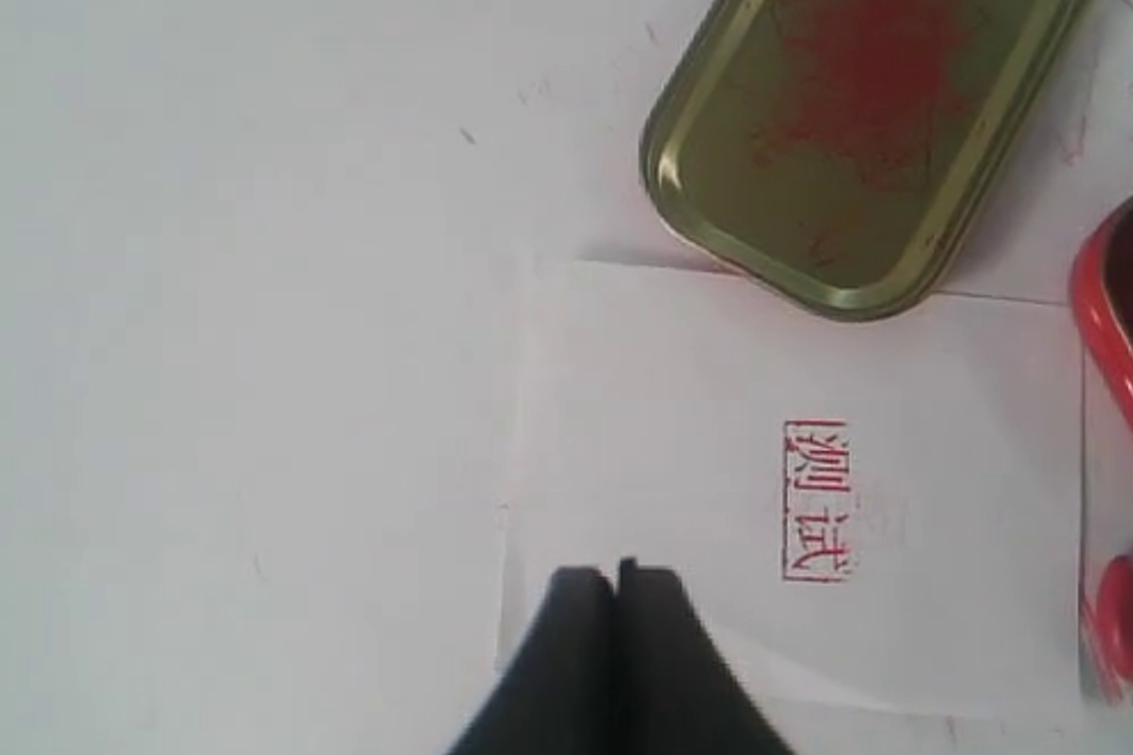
Q1. To fix the centring error on the red stamp, should the camera be rotated left or right?
A1. right

Q2. If the left half of the photo were blacked out, could you still see the red stamp?
A2. yes

